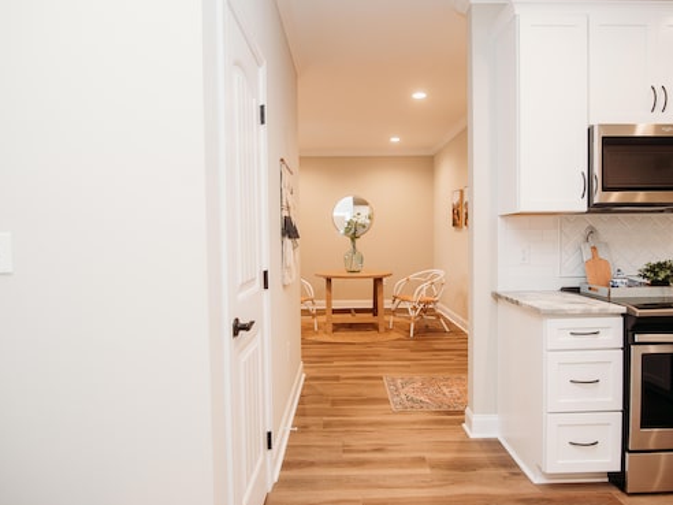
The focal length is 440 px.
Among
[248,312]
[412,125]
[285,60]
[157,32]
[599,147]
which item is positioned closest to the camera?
[157,32]

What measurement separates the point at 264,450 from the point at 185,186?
1.44 m

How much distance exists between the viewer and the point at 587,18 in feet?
7.70

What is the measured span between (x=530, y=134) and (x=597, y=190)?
46 cm

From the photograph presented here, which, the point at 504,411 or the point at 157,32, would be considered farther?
the point at 504,411

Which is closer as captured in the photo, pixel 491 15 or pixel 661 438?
pixel 661 438

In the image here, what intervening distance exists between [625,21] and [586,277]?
1462 millimetres

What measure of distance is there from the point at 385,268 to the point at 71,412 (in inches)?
257

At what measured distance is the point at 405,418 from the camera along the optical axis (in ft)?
10.2

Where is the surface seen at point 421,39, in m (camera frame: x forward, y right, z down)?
(3.33, 0.65, -1.62)

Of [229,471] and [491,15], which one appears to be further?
[491,15]

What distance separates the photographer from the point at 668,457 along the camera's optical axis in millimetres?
2144

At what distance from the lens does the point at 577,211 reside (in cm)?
242

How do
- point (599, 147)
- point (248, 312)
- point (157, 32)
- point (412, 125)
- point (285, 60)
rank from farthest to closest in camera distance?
1. point (412, 125)
2. point (285, 60)
3. point (599, 147)
4. point (248, 312)
5. point (157, 32)

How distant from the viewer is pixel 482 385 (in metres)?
2.81

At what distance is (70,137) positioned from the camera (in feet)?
4.36

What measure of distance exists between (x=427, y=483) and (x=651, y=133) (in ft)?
7.20

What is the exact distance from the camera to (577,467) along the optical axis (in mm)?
2192

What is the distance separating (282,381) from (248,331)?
1.10 meters

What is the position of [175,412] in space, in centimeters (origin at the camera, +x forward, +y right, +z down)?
(135, -48, 48)

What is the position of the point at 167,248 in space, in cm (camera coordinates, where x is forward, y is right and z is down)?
(131, -50, -1)

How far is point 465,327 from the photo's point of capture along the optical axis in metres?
5.89

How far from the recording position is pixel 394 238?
25.1 ft
